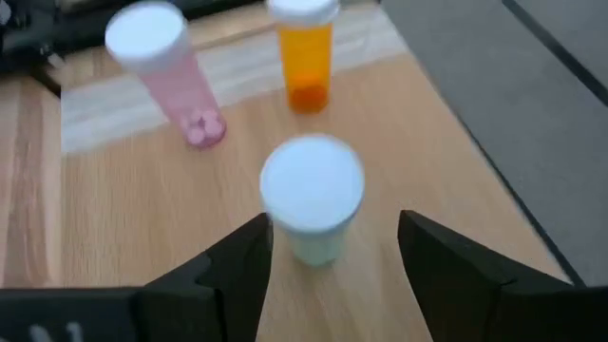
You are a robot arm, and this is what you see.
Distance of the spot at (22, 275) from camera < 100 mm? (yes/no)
no

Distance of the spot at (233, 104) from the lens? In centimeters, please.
16.2 cm

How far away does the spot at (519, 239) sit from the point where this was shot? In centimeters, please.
12.4 cm

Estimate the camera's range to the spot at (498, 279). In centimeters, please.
6.0 cm

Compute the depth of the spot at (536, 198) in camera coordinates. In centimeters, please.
107.5 cm

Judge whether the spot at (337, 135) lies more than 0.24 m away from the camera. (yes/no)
no

